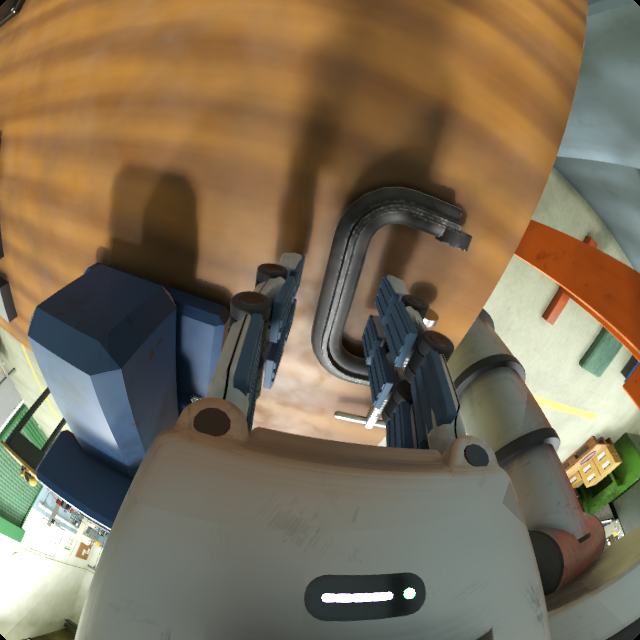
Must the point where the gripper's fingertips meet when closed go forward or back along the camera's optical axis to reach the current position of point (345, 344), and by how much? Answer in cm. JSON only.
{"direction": "forward", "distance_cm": 5.9}

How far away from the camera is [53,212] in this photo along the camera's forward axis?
0.500ft

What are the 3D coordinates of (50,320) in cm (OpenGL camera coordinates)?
(-14.0, 0.0, -9.0)

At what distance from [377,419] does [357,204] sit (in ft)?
0.578

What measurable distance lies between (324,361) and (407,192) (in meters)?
0.128

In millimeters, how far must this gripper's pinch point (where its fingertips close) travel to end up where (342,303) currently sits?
25

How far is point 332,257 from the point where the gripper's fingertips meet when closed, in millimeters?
37

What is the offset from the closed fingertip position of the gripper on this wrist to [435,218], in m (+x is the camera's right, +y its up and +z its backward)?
(0.055, 0.054, 0.016)

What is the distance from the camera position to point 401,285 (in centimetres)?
14.5

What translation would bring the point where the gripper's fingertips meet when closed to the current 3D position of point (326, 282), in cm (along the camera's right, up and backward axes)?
(-0.4, 2.1, -1.8)

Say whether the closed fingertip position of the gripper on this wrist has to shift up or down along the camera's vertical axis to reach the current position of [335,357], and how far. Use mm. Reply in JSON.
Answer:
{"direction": "down", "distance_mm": 29}

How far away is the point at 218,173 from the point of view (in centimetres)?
14.6

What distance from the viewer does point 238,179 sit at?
14.8cm

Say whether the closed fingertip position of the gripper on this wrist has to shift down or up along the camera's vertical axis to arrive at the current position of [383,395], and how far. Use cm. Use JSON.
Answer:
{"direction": "down", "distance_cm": 3.8}

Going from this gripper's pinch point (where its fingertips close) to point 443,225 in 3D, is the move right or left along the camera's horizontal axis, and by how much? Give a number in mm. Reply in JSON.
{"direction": "right", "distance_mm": 62}

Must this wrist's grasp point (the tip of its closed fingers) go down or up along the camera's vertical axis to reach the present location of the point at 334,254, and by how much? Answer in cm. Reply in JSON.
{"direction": "up", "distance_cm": 3.7}

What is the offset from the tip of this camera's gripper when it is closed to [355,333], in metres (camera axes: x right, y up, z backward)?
(0.018, -0.012, -0.053)

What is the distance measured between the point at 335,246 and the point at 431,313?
7.9cm

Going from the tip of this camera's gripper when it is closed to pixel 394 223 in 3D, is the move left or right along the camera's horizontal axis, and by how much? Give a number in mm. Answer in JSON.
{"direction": "right", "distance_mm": 34}

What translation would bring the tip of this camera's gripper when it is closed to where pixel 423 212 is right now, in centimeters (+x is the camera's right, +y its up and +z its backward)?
(4.8, 5.6, 1.7)
